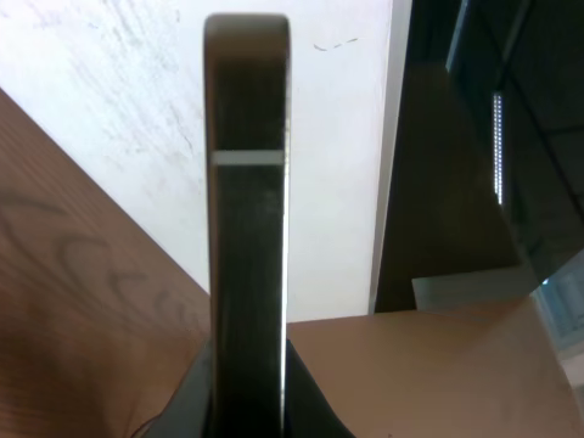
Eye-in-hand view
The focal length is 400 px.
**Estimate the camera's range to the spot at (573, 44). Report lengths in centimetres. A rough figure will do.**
52 cm.

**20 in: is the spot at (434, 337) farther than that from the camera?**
Yes.

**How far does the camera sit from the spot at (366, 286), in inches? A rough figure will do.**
37 in.

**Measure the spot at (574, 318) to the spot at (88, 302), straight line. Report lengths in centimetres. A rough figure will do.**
321 cm.

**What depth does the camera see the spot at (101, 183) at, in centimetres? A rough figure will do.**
49 cm.

